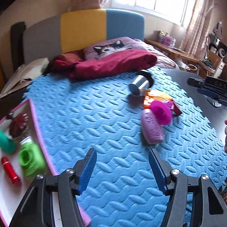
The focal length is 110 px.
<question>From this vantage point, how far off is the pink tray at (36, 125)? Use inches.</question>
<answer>Roughly 6.4 in from the viewpoint.</answer>
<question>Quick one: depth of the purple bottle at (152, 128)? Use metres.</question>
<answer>It's roughly 0.178 m from the lens.</answer>
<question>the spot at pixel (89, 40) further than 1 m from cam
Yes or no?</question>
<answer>No.</answer>
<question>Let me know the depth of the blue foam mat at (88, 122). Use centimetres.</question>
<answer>I'd estimate 21.4 cm.</answer>
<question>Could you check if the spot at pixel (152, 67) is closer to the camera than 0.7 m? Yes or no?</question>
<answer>Yes.</answer>
